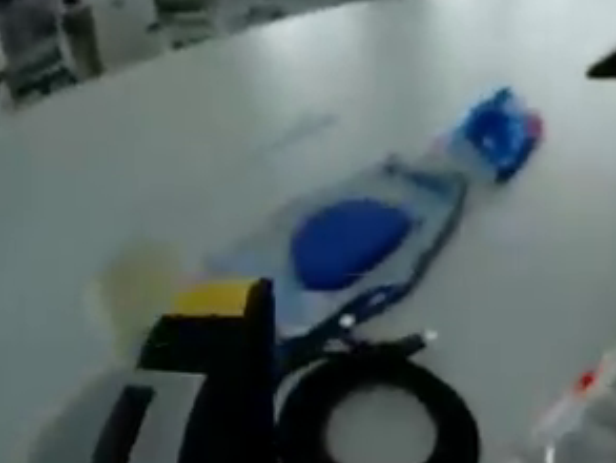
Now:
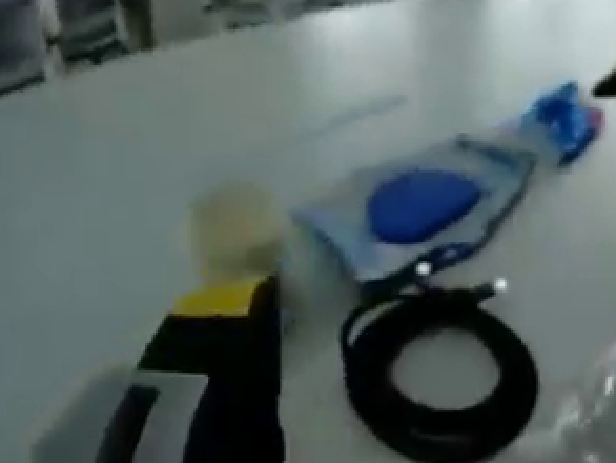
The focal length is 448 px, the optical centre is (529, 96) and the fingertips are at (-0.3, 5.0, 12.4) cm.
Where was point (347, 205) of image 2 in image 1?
[270, 247]
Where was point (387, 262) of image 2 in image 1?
[313, 312]
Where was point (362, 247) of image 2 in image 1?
[287, 296]
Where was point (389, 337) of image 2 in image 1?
[318, 400]
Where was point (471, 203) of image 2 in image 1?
[401, 236]
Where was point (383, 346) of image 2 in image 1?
[312, 410]
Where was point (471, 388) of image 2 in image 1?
[407, 453]
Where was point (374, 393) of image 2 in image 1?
[307, 461]
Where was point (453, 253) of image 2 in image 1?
[381, 298]
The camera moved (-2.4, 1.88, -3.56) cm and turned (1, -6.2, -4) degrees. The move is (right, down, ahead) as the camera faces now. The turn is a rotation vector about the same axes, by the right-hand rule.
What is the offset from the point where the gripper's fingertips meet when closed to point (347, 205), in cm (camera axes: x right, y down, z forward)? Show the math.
Same point in image 1: (270, 247)
Lens distortion: too large to triangulate
Depth ≈ 33.1 cm
Right of the camera ≈ -14.6 cm
Down from the camera ≈ 8.8 cm
Offset = (right, down, depth) − fingertips = (-14.6, 8.8, 33.1) − (-0.3, 5.0, 12.4) = (-14.3, 3.8, 20.7) cm
Between the fingers? no
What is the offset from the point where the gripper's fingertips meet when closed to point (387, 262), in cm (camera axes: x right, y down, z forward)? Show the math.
Same point in image 1: (313, 312)
Lens distortion: too large to triangulate
Depth ≈ 28.1 cm
Right of the camera ≈ -9.7 cm
Down from the camera ≈ 11.4 cm
Offset = (right, down, depth) − fingertips = (-9.7, 11.4, 28.1) − (-0.3, 5.0, 12.4) = (-9.4, 6.4, 15.7) cm
Between the fingers? no
